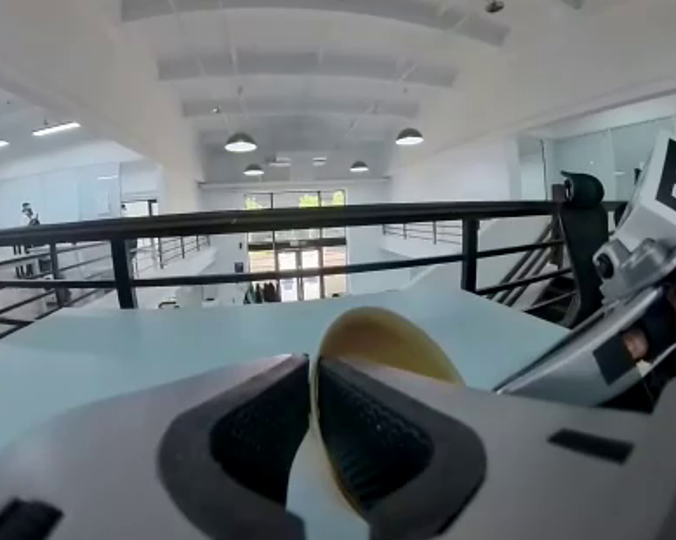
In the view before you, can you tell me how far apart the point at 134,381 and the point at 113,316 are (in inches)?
14.13

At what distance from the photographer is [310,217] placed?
0.866 meters

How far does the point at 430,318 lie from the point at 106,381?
2.056 ft

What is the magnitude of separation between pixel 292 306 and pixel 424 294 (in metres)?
0.376

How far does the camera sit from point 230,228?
0.823 meters

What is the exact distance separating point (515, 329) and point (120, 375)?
72.5 centimetres

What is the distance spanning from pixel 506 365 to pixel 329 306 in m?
0.437

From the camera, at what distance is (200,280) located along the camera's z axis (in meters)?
0.871

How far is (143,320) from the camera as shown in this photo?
0.562 m

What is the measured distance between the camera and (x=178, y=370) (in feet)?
1.250

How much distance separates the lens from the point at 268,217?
83.6 cm

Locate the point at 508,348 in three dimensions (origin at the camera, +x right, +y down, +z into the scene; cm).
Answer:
(30.1, 14.4, 42.8)

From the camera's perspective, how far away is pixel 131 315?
1.913ft

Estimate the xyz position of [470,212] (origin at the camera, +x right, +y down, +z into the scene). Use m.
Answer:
(0.545, -0.223, 1.010)

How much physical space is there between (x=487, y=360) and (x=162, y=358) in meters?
0.556

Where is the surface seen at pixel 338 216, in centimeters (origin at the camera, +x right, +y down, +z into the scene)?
(0.1, -18.4, 88.6)

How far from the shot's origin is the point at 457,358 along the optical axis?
1.378ft

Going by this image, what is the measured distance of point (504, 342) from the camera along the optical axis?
44.6cm
